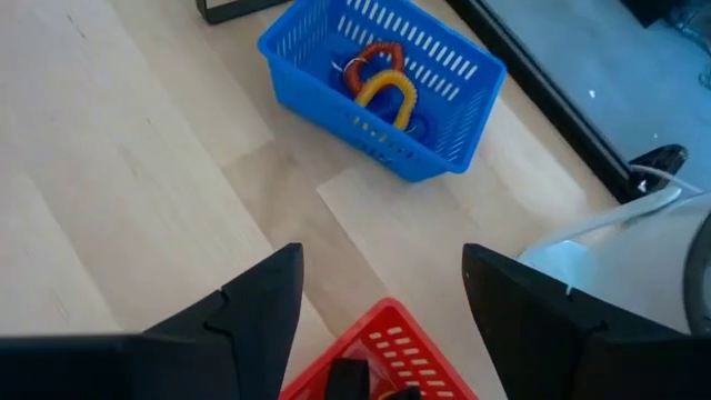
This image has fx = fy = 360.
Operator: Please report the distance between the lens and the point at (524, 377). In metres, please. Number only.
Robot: 0.076
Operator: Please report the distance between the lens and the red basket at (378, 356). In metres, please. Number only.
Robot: 0.225
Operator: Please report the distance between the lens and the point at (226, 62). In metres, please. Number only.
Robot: 0.276
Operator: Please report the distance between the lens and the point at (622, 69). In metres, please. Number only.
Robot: 1.884
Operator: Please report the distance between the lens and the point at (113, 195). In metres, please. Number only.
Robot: 0.220
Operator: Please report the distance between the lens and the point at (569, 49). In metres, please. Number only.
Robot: 1.817
